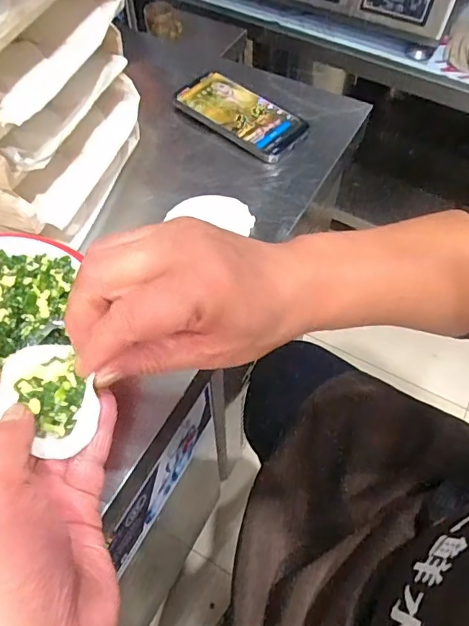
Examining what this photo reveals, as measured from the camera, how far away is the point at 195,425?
21.00 inches

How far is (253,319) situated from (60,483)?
13.4cm

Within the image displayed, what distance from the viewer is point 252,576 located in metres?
0.54

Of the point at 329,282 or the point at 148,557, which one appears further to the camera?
the point at 148,557

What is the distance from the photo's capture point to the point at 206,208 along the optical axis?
519 mm

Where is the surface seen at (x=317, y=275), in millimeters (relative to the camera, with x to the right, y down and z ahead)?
(50, -22, 300)

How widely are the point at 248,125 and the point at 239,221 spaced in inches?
5.68

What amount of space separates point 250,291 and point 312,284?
55 millimetres

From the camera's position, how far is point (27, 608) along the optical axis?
0.19 m

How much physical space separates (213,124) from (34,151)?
9.56 inches

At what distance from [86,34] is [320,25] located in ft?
2.67

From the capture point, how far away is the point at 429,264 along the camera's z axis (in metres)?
0.31

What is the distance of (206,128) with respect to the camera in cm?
58.8

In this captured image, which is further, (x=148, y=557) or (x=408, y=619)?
(x=148, y=557)

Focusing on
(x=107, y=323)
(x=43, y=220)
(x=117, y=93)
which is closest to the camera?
(x=107, y=323)

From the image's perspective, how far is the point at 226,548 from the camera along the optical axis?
106.2cm

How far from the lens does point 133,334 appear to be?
0.800ft

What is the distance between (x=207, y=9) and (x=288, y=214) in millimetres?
894

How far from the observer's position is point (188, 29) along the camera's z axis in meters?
1.08

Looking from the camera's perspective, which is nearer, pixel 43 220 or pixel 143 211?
pixel 43 220

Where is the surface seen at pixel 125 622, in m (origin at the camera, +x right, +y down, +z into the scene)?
(-0.206, 0.584, 0.948)

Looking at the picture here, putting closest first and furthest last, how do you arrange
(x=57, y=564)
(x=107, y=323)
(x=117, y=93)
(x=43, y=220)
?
(x=57, y=564) → (x=107, y=323) → (x=43, y=220) → (x=117, y=93)

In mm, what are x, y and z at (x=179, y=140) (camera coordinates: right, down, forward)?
(-66, -206, 592)
